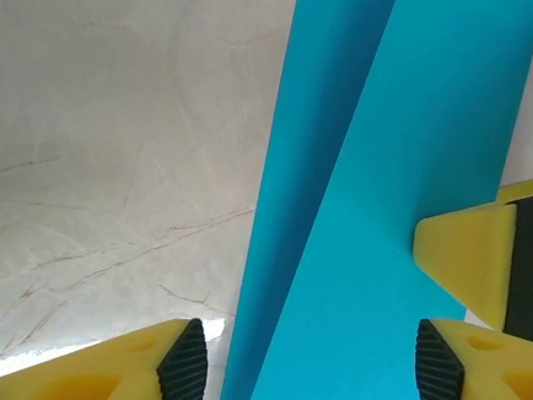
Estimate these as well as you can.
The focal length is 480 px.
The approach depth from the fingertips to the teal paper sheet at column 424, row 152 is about 8.6 cm.
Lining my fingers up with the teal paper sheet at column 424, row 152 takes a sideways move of 4.1 cm right.
